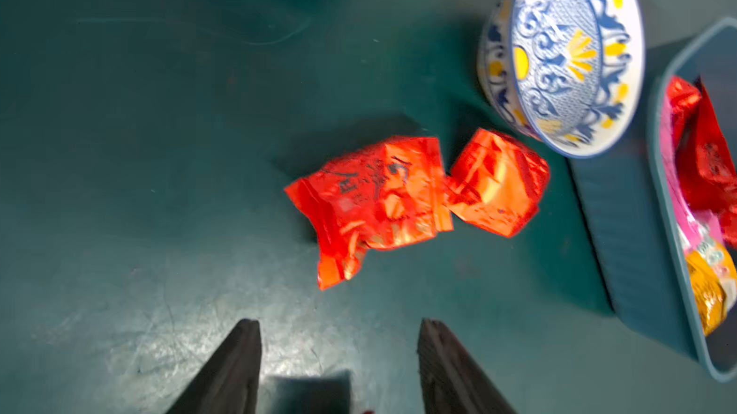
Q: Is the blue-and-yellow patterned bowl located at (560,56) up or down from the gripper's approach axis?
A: Up.
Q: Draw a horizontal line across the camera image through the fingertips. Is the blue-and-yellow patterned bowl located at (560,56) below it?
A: No.
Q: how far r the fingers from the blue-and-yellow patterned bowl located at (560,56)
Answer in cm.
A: 23.7 cm.
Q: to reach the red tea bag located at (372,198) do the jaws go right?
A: Yes.
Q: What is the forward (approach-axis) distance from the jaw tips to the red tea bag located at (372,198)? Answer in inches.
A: 2.9 in.
